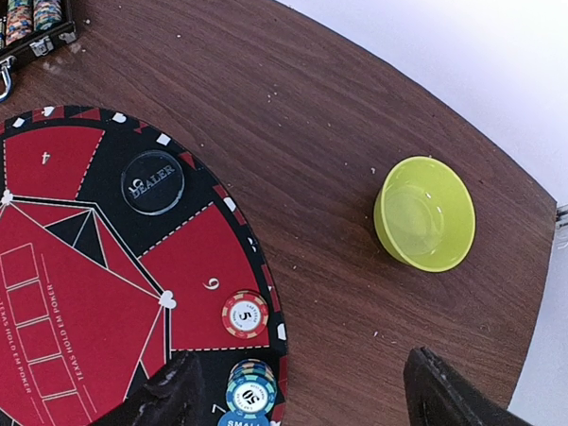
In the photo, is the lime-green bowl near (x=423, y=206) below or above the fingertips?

Above

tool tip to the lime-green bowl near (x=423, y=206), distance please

~27.9 centimeters

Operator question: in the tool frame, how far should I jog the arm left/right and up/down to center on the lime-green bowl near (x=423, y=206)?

Right 13.4 centimeters; down 5.5 centimeters

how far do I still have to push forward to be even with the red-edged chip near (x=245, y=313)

~14.0 centimeters

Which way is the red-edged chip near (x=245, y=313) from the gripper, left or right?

Left

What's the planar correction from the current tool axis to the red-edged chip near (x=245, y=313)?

Left 4.8 centimeters; down 11.1 centimeters

